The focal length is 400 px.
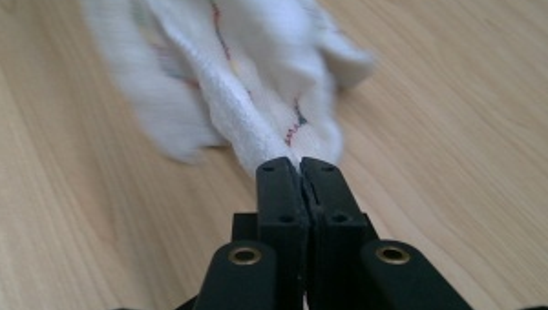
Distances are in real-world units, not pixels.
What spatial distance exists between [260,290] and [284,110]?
12.0 centimetres

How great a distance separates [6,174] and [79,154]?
28mm

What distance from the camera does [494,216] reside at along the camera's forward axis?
0.199 metres

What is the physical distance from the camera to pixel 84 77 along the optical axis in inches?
7.52

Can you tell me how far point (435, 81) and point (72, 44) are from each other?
0.208m

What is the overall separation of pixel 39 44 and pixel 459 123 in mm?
230

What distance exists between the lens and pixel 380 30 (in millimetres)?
263

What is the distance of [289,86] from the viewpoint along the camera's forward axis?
6.68 inches

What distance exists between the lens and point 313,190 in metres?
0.094

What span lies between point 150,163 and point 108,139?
22mm

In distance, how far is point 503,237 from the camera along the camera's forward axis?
7.62 inches

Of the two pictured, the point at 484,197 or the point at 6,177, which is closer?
the point at 6,177

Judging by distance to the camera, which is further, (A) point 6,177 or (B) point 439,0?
(B) point 439,0

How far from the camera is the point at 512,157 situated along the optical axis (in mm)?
225

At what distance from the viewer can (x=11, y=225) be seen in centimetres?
14.6

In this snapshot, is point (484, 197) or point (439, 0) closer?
point (484, 197)

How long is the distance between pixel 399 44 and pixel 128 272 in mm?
210

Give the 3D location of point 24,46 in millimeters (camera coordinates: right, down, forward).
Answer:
(-124, -54, 193)

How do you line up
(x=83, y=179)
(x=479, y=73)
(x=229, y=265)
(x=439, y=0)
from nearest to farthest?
(x=229, y=265) → (x=83, y=179) → (x=479, y=73) → (x=439, y=0)

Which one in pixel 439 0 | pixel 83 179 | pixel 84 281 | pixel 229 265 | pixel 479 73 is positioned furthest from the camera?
pixel 439 0

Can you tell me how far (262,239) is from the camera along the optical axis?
0.078 meters

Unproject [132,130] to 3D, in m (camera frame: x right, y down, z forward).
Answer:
(-0.065, -0.011, 0.180)

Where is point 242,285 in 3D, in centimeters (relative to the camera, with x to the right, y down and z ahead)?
(-0.5, 2.1, 6.3)
